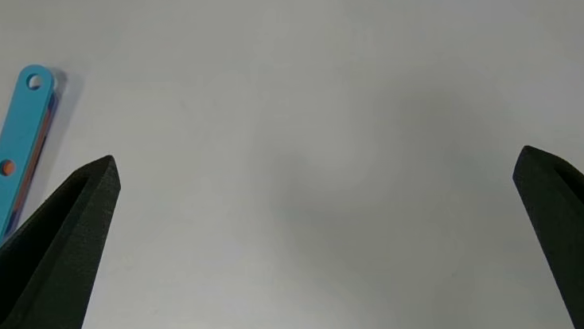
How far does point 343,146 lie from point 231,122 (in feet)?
0.206

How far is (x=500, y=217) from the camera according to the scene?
0.888 feet

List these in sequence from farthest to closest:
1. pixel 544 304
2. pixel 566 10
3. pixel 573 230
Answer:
pixel 566 10, pixel 544 304, pixel 573 230

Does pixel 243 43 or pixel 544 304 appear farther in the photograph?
pixel 243 43

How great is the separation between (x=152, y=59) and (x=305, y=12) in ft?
0.300

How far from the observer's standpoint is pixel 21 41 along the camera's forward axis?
0.304 meters

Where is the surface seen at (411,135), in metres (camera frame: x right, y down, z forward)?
(0.064, -0.015, 0.282)

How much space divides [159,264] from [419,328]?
140 mm

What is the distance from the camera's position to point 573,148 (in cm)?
27.7

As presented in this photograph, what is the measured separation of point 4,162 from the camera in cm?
28.0

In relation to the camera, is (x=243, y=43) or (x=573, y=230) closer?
(x=573, y=230)

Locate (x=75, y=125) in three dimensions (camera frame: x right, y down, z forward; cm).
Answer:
(-12.3, -2.2, 29.2)

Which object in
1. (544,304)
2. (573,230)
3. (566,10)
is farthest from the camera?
(566,10)

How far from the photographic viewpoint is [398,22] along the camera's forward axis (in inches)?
11.66

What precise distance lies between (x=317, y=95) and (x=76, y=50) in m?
0.143

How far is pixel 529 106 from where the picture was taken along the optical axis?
28.3cm

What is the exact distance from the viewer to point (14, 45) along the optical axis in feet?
0.997

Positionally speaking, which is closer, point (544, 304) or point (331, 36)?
point (544, 304)

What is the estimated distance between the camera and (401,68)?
0.290 m

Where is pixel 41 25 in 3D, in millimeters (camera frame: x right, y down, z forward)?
(-148, -82, 305)

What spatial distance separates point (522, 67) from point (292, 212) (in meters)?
0.148

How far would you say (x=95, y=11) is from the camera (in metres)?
0.306

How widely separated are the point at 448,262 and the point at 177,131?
0.162m
